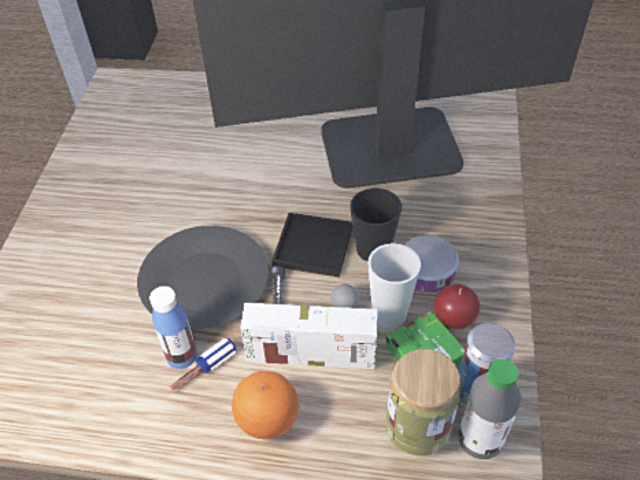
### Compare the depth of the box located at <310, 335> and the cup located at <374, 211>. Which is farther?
the cup

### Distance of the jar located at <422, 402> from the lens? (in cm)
about 77.2 centimeters

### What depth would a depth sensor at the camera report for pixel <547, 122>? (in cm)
about 218.7 centimeters

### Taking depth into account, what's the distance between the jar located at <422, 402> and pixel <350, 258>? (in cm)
about 34.1 centimeters

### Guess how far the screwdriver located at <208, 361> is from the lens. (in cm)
about 92.9 centimeters

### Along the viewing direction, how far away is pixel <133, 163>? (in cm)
about 122.3 centimeters

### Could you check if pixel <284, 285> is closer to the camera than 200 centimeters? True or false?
true

